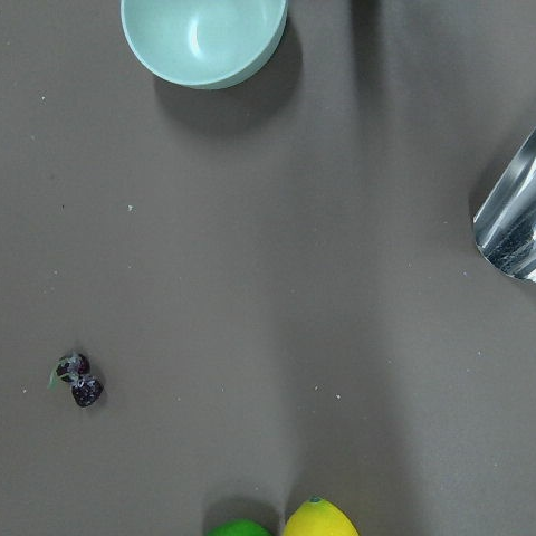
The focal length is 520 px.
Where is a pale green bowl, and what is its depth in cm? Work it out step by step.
Pixel: (197, 44)
Edge pixels: (130, 44), (277, 44)
Span in pixels = 277 - 130 = 147 px
Actual span ≈ 11.4 cm
Depth = focal length · actual span / span in pixels = 520 · 11.4 / 147 = 40.3 cm
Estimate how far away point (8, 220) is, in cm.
48.7
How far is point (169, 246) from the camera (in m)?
0.455
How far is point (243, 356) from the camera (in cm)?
44.1
